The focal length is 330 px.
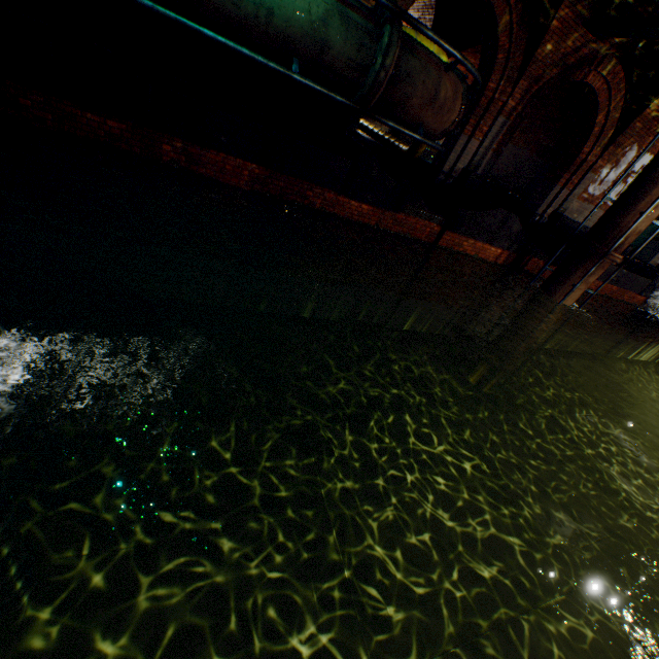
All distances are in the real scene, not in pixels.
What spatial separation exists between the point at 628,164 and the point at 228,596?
59.0 feet

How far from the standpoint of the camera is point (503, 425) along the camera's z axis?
36.2 ft

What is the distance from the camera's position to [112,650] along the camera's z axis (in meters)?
4.15

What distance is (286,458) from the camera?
698 centimetres

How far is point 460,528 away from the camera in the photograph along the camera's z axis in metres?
7.44

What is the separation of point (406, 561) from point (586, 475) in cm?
799

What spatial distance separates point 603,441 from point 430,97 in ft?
47.9

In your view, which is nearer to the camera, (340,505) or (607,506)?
(340,505)

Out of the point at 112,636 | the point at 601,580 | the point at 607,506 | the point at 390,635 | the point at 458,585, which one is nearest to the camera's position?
the point at 112,636

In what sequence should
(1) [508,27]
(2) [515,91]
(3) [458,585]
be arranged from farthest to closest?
1. (2) [515,91]
2. (1) [508,27]
3. (3) [458,585]

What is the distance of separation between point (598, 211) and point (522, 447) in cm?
1038

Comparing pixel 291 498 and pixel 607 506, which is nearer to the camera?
pixel 291 498

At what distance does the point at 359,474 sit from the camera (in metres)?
7.50

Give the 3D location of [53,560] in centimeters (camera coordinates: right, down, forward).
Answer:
(-378, 316, 451)

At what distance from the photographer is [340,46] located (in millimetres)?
4117

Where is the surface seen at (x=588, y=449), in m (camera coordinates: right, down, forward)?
(9.43, 4.37, 12.00)

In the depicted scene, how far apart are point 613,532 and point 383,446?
22.8 ft

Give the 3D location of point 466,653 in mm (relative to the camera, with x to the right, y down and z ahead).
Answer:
(2234, 5263, 5355)

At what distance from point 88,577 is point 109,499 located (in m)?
1.05

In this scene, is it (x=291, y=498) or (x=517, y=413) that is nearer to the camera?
(x=291, y=498)

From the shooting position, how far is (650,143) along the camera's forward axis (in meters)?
7.93

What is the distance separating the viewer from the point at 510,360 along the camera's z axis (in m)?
10.9

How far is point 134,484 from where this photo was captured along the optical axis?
565 cm
